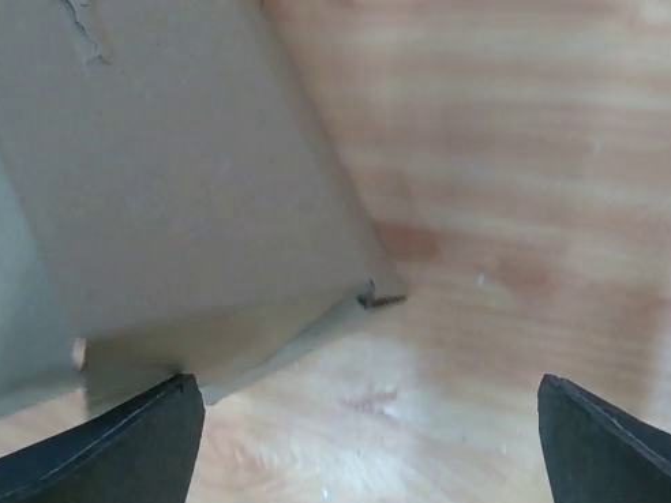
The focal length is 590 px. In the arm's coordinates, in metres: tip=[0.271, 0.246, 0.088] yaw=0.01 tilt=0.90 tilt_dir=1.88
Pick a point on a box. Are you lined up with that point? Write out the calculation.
Box: pixel (71, 176)
Where the gripper would land if it went straight down: (426, 364)
Gap right in the picture ≈ -0.038 m
Gap up in the picture ≈ 0.049 m
Picture right, in the arm's axes = (cos(yaw), sin(yaw)) = (cos(0.01), sin(0.01)) = (1.000, 0.010)
Picture up, in the arm's axes = (-sin(yaw), cos(yaw)) = (-0.010, 1.000)
Move = gap right × picture right + gap up × picture up = -0.038 × (1.000, 0.010) + 0.049 × (-0.010, 1.000) = (-0.038, 0.049) m
New position = tip + move = (0.271, 0.246) + (-0.038, 0.049) = (0.233, 0.295) m
Distance to move = √((-0.038)² + 0.049²) = 0.062 m
Lined up (within 0.02 m)? 0.062 ≥ 0.02, so no
